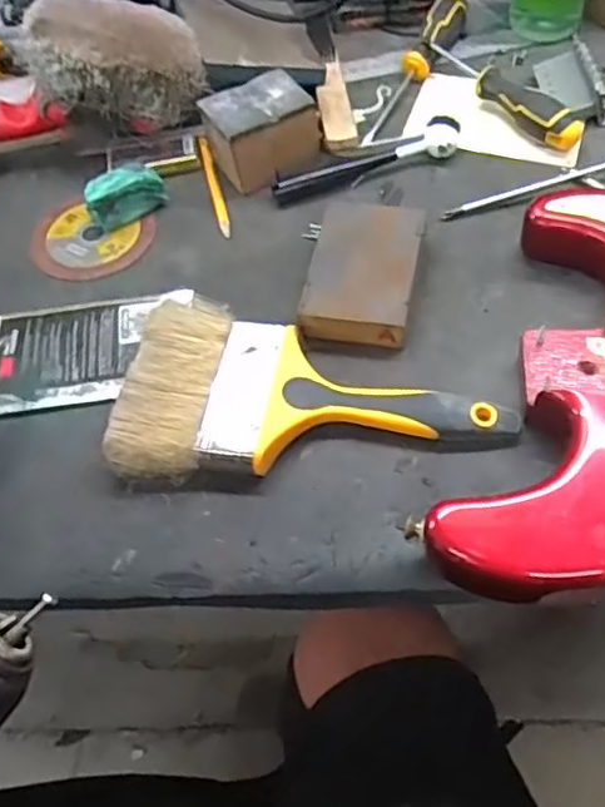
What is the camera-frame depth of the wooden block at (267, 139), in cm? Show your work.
Edge pixels: (212, 153), (318, 109)
Physical size parallel to the image plane ≈ 8.7 cm
Size in the image = sqrt((318 - 212)^2 + (153 - 109)^2) = 115 px
Focal length ≈ 710 px
Distance = focal length * physical size / size in the image = 710 * 8.7 / 115 = 53.7 cm
